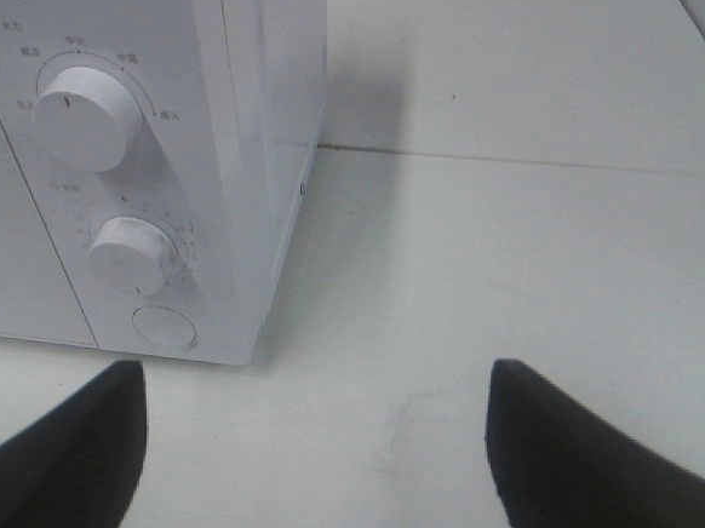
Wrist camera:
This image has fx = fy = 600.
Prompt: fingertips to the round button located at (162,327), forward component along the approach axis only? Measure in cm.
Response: approximately 19.6 centimeters

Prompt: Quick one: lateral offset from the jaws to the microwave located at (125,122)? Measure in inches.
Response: 2.8 inches to the left

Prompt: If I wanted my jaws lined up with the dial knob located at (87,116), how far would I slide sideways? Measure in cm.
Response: 8.3 centimeters to the left

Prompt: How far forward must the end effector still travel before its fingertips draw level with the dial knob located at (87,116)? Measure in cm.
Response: approximately 12.9 centimeters

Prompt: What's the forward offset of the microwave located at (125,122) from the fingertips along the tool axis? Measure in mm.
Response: approximately 133 millimeters

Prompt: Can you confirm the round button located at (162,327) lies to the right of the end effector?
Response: no

